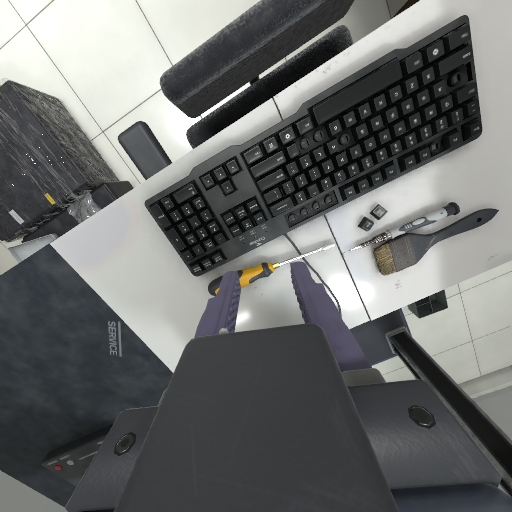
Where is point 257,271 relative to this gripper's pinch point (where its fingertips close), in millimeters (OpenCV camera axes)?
(-5, 9, 176)

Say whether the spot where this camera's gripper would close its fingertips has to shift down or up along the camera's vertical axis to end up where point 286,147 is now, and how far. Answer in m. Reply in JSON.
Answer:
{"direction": "up", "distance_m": 0.154}

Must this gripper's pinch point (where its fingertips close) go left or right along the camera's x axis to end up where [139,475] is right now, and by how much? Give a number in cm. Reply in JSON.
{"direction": "left", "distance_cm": 2.1}

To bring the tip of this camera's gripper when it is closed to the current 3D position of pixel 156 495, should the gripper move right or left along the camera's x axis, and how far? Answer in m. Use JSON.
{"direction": "left", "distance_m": 0.018}

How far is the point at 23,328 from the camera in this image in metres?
0.463

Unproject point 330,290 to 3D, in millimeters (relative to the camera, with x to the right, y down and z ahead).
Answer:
(129, 60, 378)

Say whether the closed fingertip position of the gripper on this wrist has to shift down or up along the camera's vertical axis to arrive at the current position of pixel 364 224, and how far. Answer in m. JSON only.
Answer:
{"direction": "up", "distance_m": 0.063}

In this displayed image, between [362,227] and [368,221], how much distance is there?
0.039 feet

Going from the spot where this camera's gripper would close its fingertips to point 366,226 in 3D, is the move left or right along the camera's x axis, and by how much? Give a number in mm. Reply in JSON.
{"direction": "right", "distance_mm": 161}

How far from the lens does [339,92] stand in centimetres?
26.0

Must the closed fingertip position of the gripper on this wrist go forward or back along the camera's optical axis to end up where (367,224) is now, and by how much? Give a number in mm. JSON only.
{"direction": "forward", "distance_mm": 162}

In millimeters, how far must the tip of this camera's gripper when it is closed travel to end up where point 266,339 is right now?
123

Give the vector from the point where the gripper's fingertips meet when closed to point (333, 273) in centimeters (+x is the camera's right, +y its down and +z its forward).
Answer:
(12.5, 1.4, 20.3)

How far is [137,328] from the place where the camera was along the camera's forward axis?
406 mm

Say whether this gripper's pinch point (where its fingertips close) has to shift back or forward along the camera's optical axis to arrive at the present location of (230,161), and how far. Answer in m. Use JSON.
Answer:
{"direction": "forward", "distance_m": 0.115}

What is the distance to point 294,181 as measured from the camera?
0.297m

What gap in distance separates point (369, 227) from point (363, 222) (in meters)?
0.012

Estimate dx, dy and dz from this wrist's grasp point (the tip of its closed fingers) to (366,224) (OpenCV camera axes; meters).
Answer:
(0.160, -0.063, 0.162)

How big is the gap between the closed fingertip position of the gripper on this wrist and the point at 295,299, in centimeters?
23.7
